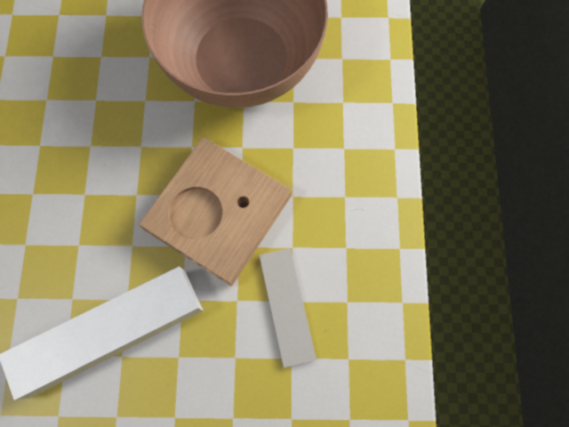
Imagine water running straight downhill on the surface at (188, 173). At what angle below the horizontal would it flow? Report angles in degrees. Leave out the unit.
0

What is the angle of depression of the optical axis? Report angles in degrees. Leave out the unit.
74

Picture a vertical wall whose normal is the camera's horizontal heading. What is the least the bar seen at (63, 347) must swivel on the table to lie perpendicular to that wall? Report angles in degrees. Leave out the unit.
63

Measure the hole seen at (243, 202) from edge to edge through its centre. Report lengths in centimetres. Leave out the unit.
1

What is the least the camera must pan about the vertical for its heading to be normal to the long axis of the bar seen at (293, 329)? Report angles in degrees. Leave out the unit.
77

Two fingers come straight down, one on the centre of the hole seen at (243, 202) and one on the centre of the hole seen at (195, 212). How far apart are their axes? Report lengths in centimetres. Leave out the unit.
4

